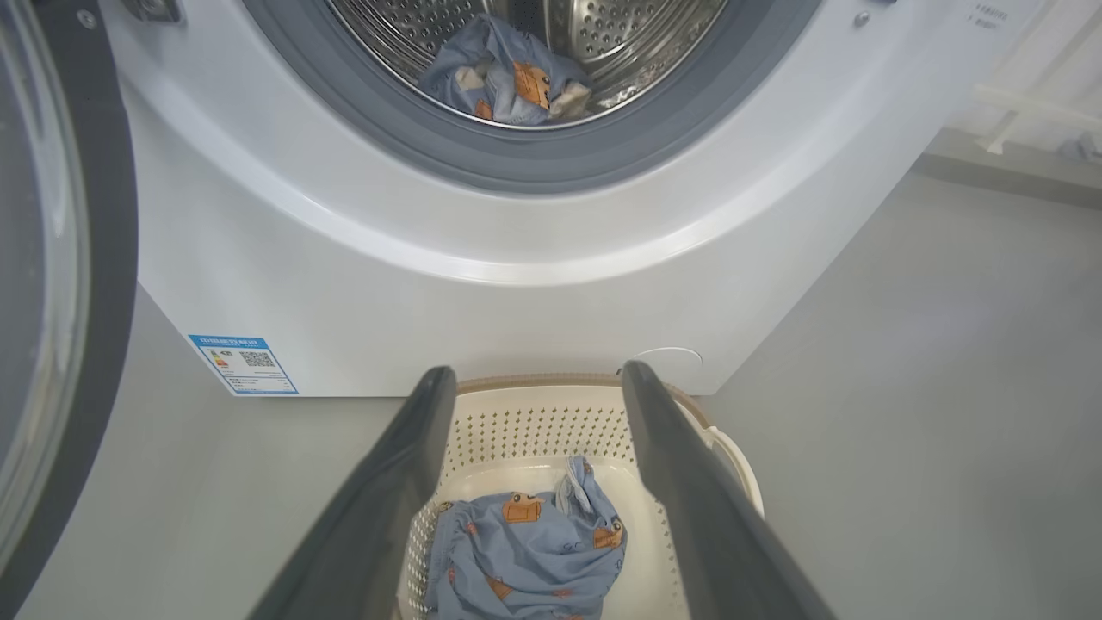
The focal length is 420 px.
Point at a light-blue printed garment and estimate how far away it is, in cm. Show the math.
Pixel: (526, 562)
Edge pixels: (435, 538), (626, 538)
Span in pixels = 626 - 435 = 191 px
Real span ≈ 17.2 cm
Distance from the camera = focal length * real span / span in pixels = 420 * 17.2 / 191 = 37.8 cm
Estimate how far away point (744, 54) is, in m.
0.252
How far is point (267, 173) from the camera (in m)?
0.273
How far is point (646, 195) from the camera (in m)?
0.322
